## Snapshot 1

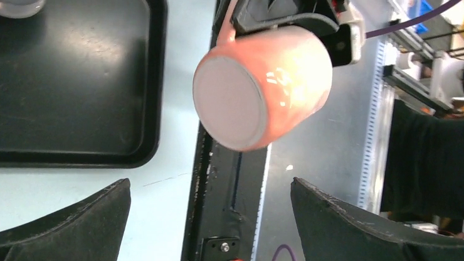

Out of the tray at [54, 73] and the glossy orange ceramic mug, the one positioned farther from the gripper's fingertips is the tray.
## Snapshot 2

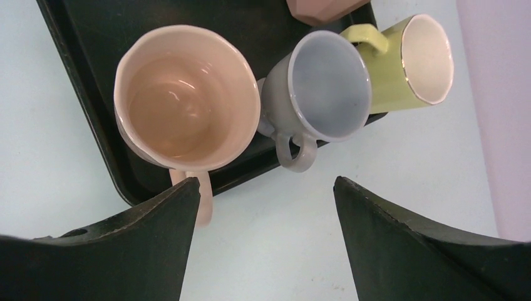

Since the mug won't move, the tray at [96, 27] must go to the right in the image to meet it.
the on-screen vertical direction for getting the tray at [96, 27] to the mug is down
